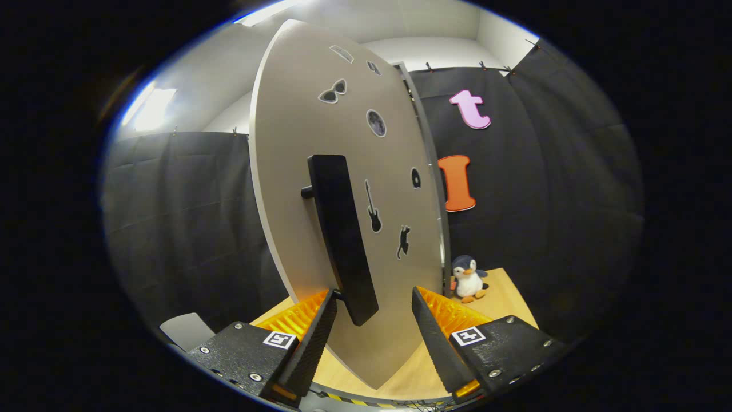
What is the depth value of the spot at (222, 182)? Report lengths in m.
0.865 metres
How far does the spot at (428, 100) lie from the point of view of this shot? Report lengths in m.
0.729 metres
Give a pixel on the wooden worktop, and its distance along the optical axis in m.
(508, 297), 0.499 metres
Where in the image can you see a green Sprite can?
can't see any green Sprite can
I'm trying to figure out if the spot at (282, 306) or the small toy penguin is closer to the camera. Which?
the small toy penguin
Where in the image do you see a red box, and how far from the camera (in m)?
red box not visible
